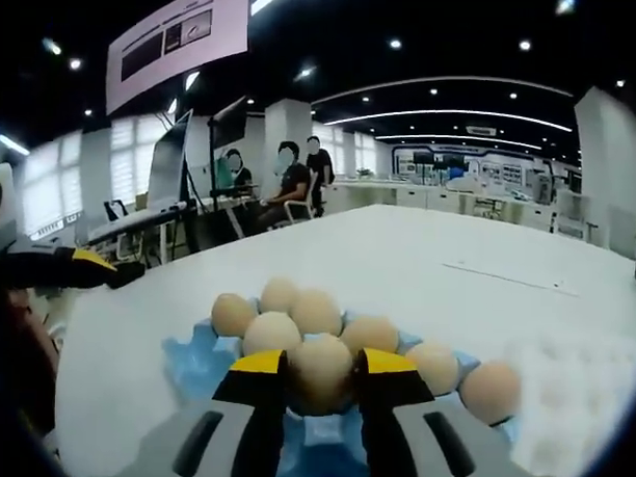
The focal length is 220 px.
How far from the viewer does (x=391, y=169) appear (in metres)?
5.474

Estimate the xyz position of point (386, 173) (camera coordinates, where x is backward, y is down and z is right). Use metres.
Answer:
(-5.555, -1.786, 1.826)

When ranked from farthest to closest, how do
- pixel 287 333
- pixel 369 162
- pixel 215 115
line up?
pixel 369 162 > pixel 215 115 > pixel 287 333

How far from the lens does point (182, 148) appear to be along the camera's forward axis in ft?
1.394

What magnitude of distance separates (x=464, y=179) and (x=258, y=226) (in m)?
2.475

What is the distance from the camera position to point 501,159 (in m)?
3.933

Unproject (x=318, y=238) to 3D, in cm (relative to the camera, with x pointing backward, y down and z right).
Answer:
(-52.7, 0.0, 0.1)

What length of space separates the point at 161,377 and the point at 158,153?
2.359 ft

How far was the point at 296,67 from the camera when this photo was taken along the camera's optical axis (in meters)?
2.871

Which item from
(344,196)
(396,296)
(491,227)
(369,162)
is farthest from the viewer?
(369,162)

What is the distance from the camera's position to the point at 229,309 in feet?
0.521

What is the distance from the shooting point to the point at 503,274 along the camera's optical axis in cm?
27.1

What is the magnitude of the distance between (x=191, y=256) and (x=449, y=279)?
0.519 m

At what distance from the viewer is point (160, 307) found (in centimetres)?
24.4

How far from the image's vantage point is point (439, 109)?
12.582 ft

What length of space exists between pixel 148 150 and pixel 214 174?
3.003m

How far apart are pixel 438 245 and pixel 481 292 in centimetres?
20.9

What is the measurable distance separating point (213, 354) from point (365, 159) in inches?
239.87

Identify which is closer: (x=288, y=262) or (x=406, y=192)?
(x=288, y=262)

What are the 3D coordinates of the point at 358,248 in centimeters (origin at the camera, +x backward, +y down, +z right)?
(-44.1, 2.1, 8.1)

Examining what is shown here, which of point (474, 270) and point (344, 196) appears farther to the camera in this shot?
point (344, 196)

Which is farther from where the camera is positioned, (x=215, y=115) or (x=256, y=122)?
(x=256, y=122)

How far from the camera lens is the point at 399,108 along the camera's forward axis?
437.9 cm
